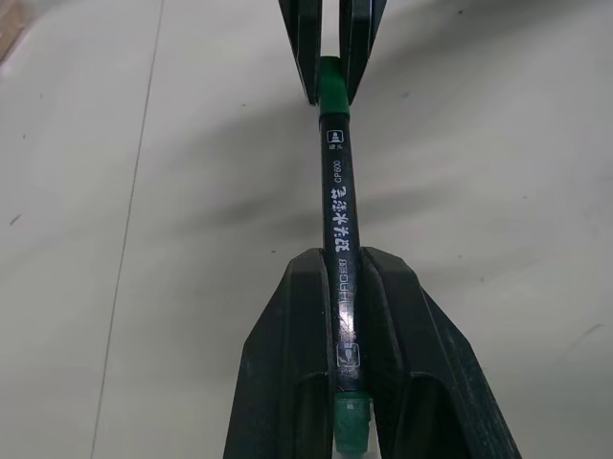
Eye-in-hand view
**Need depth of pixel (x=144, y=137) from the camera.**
11.4 in

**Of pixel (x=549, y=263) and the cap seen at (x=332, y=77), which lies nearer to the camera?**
the cap seen at (x=332, y=77)

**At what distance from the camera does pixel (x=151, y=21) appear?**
14.3 in

